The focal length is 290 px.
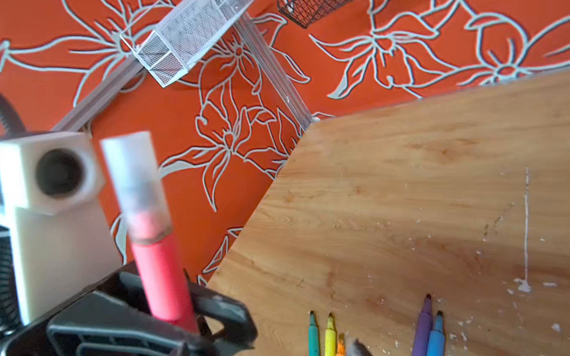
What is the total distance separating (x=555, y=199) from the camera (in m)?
0.37

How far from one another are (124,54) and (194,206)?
0.35 m

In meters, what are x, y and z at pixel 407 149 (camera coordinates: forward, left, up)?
(0.578, -0.235, 0.051)

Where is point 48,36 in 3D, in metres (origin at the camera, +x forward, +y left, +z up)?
(0.524, 0.441, 0.245)

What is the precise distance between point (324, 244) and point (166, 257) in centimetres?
46.0

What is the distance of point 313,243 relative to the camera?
0.55 meters

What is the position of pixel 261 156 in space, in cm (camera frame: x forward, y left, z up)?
(84.1, 7.2, 5.7)

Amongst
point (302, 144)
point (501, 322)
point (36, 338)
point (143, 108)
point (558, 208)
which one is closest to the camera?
point (36, 338)

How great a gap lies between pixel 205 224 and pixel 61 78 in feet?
1.34

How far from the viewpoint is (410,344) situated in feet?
1.14

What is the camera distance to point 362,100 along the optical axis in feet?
2.57

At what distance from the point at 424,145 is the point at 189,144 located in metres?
0.52

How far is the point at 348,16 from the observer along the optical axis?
0.65m

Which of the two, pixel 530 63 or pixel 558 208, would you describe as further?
pixel 530 63

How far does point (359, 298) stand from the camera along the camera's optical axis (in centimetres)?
42.3

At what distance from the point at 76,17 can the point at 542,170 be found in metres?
0.81

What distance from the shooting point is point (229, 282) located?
2.048 feet

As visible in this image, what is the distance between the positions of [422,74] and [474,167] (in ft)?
0.88

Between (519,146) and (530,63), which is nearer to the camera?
(519,146)

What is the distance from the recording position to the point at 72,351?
11.2 centimetres

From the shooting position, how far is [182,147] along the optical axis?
68.6cm

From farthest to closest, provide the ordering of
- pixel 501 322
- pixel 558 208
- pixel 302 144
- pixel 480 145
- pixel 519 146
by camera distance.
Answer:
pixel 302 144 > pixel 480 145 > pixel 519 146 > pixel 558 208 > pixel 501 322

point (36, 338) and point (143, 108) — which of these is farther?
point (143, 108)
